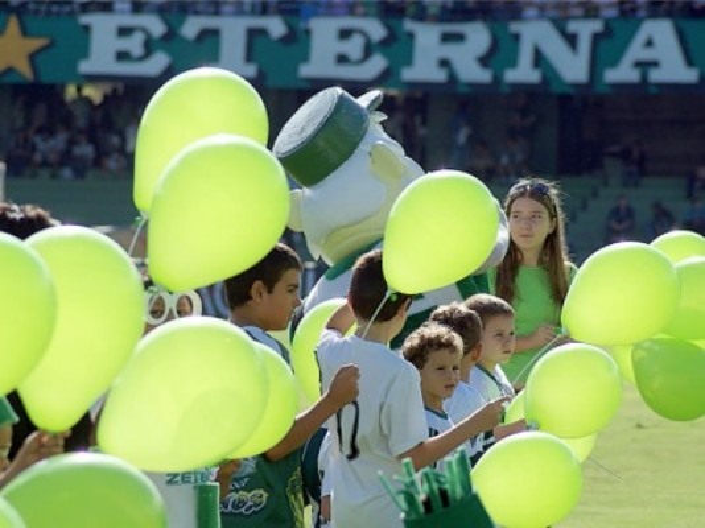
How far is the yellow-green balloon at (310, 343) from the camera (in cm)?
1229.7
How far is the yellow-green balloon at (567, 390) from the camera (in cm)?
1130.5
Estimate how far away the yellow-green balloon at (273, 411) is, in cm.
974.2
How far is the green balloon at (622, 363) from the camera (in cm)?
1275.0
